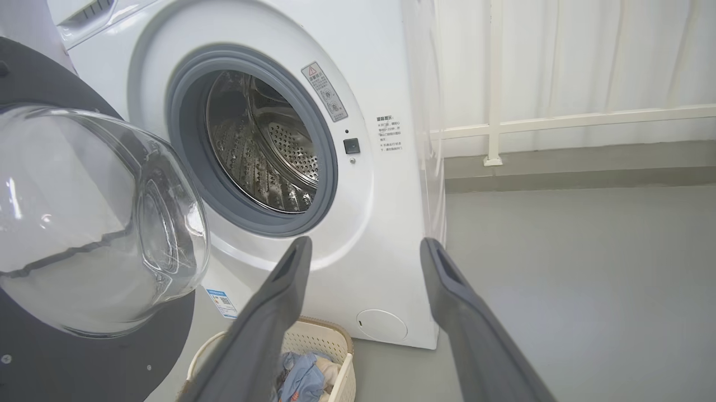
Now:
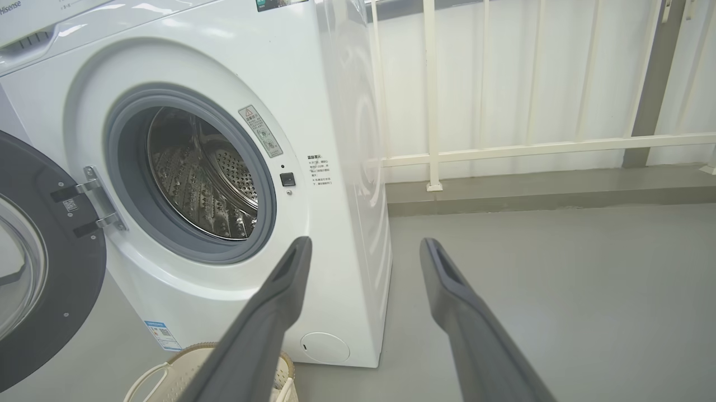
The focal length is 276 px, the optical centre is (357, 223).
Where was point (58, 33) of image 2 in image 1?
out of view
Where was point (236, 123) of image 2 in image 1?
[298, 84]
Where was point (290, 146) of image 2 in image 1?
[357, 107]
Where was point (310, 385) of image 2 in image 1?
[367, 363]
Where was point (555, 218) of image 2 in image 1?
[636, 197]
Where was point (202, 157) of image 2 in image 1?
[255, 131]
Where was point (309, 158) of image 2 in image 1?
[378, 120]
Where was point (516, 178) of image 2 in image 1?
[588, 152]
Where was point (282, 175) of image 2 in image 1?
[345, 141]
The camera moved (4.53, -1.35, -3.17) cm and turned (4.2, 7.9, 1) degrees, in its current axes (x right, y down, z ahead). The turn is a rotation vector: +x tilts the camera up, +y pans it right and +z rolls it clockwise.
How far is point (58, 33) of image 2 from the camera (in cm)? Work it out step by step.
Match in image 1: out of view, so can't triangulate
Depth by eye ≈ 39.3 cm
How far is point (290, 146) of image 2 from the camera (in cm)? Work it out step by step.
Match in image 1: (357, 107)
Lens distortion: small
Corrected for the turn = (357, 107) rotated by (-4.2, -7.9, -1) degrees = (317, 129)
Disparity in x = 317 - 290 = 27 px
Pixels from centre = 317 - 357 = -40 px
Depth = (focal length * move right - pixels from centre * move ahead) / disparity = (276 * 4.53 - (-40) * (-3.17)) / 27 = (1250.28 - 126.8) / 27 = 1123.48 / 27 = 41.6 cm
